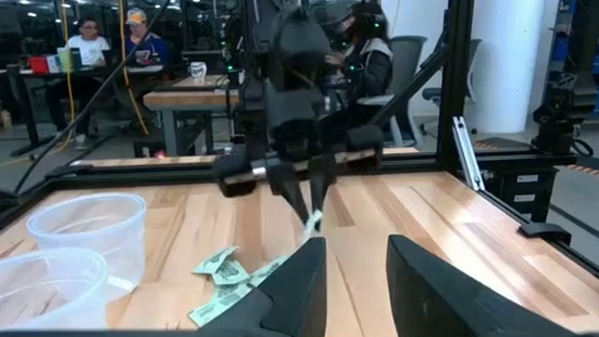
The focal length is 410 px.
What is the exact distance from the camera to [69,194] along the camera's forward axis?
702 mm

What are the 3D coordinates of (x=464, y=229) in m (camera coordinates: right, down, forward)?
(0.222, 0.082, 0.530)

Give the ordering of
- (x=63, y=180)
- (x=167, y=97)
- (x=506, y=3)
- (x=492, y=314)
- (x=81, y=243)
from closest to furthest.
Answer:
(x=492, y=314), (x=81, y=243), (x=63, y=180), (x=167, y=97), (x=506, y=3)

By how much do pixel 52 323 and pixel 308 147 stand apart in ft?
0.860

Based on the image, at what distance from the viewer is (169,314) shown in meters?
0.384

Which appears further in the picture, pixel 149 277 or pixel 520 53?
pixel 520 53

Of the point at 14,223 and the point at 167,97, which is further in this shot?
the point at 167,97

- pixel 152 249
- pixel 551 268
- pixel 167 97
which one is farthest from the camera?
pixel 167 97

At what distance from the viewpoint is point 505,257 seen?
0.459 m

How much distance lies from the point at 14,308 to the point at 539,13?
388.4cm

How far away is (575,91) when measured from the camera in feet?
2.274

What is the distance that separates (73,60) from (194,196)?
3.518 metres

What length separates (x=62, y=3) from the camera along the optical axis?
3.784m

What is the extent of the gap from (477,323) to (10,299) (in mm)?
371

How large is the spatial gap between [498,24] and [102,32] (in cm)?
348.6

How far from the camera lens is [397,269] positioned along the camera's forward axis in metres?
0.091

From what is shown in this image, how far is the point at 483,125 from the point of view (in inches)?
139.18

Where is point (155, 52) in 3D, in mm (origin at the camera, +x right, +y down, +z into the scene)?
(-1191, -965, 3488)

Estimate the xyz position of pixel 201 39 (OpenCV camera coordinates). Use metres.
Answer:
(-0.851, -1.131, 3.673)

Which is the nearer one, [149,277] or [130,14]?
[149,277]

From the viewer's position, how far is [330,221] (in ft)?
1.860

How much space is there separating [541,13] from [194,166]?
11.578 ft

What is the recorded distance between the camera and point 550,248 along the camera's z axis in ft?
1.554
